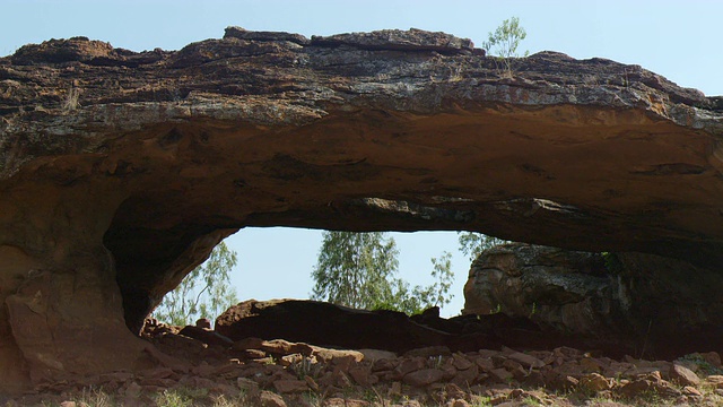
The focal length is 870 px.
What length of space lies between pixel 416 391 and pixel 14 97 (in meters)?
4.70

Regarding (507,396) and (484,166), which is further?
(484,166)

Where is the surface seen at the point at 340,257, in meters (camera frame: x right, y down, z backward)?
(-0.55, 1.42, -23.17)

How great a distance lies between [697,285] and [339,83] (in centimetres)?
700

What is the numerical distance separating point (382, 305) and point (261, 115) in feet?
32.4

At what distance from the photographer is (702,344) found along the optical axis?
37.6 ft

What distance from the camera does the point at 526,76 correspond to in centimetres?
805

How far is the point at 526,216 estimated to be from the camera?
11398 millimetres

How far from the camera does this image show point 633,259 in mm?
13375

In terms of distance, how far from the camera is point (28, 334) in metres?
8.30

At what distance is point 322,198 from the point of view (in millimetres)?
10664

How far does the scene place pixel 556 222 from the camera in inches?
458

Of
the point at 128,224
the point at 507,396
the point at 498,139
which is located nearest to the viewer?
the point at 507,396

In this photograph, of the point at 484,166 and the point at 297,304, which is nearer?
the point at 484,166

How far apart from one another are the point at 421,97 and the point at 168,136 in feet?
8.04

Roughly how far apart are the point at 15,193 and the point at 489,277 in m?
9.27

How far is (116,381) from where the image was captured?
7.93 m

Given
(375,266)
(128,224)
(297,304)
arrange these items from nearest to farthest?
(128,224), (297,304), (375,266)

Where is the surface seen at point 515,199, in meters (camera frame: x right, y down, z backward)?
(1.93, -0.05, -10.95)

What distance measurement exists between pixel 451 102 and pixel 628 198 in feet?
11.2

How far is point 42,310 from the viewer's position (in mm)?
8453

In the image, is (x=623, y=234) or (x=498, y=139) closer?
(x=498, y=139)

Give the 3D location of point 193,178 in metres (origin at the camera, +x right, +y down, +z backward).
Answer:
(-1.86, -0.28, -9.67)
